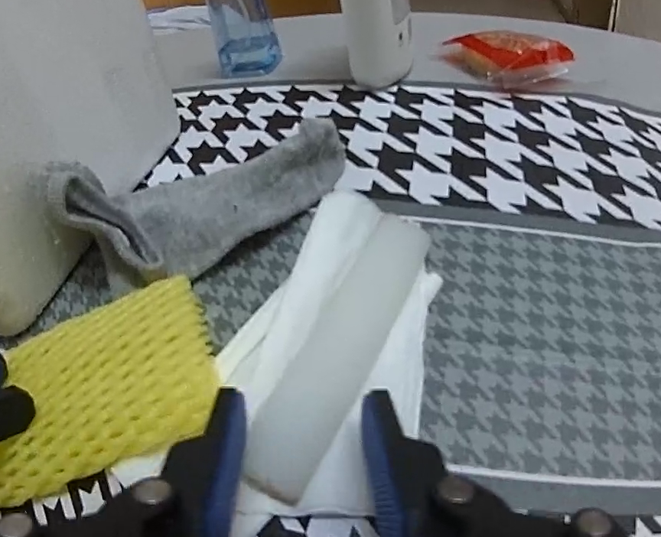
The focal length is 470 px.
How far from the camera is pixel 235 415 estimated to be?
0.353 feet

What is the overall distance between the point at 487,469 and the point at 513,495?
0.012 m

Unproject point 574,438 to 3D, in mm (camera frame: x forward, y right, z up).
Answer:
(124, 76, -52)

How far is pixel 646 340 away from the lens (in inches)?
5.56

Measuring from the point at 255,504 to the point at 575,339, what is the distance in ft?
0.390

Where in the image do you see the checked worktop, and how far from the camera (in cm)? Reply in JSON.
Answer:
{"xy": [608, 312], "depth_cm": 15.3}

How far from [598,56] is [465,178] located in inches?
8.41

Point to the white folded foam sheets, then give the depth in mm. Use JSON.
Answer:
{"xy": [340, 343], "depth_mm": 145}

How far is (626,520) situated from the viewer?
10.3 centimetres

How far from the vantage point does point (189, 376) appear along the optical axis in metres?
0.141

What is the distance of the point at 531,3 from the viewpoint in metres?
2.593

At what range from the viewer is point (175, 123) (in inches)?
10.57

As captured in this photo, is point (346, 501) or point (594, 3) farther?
point (594, 3)

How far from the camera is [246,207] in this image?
0.631 ft

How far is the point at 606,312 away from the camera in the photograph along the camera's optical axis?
15.3cm

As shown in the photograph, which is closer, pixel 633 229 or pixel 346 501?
pixel 346 501

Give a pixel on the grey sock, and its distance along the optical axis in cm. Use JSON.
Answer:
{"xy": [210, 213], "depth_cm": 19.0}

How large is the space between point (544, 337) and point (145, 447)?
13.7cm

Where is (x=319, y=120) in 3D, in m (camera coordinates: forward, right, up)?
(0.205, -0.005, 0.067)

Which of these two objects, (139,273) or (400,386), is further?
(139,273)
